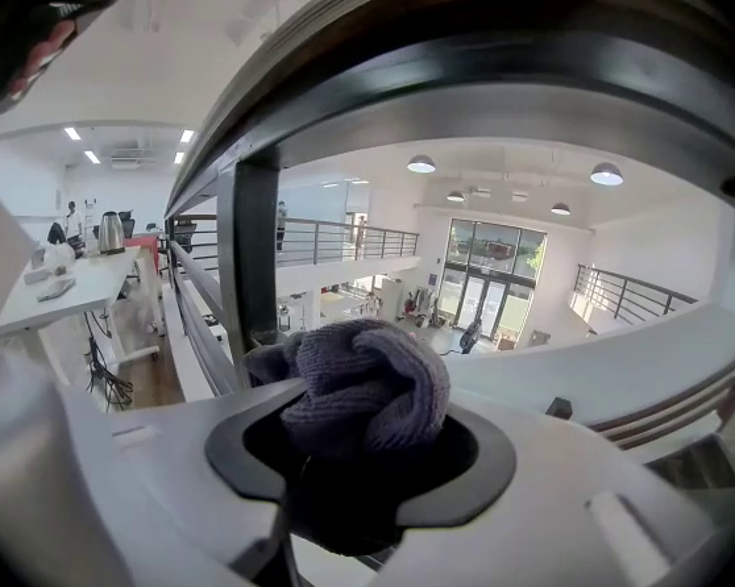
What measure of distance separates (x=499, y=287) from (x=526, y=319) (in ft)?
4.384

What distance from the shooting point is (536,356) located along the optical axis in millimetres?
1093

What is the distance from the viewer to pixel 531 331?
17.626ft

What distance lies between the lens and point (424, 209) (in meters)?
6.610

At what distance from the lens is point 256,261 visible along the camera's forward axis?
0.147 meters

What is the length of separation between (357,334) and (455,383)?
5.617 feet

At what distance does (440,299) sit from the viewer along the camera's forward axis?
7.145 metres

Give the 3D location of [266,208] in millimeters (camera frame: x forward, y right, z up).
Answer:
(141, -80, 68)

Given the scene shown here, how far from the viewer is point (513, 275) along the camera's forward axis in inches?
219.47

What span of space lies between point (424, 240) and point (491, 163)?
131.30 inches

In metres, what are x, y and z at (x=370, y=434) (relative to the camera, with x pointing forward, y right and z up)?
(0.106, 0.002, -0.085)

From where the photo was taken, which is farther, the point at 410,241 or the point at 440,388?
the point at 410,241

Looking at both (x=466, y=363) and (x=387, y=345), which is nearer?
(x=387, y=345)

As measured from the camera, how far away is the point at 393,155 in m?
4.530

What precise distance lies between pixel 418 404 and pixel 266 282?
0.146 metres

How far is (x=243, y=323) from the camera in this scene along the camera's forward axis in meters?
0.154

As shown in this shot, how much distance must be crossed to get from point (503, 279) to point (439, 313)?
8.476 feet

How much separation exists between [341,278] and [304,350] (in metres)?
4.025

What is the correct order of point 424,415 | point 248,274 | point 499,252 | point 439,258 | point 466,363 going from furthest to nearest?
point 439,258, point 499,252, point 466,363, point 248,274, point 424,415

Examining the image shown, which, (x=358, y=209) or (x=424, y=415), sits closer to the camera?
(x=424, y=415)

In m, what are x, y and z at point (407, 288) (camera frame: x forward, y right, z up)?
(7.600, 1.551, 0.176)

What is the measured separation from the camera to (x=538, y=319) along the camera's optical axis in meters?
5.201

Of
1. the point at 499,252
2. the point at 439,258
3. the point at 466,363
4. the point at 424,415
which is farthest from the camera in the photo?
the point at 439,258
